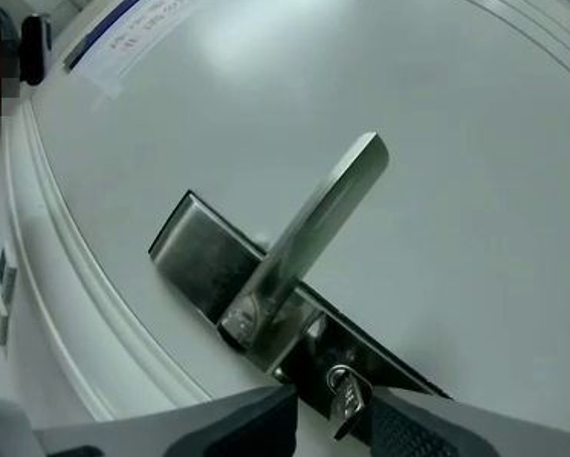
<question>Camera-to-spot at pixel (404, 359) range?</question>
<answer>133 millimetres</answer>
<question>I'd like the distance from the camera to the spot at pixel (251, 147).</question>
<answer>209 millimetres</answer>
<question>In three-dimensional space, how far apart are the spot at pixel (442, 356) and the spot at pixel (272, 363)?</question>
<answer>128 millimetres</answer>
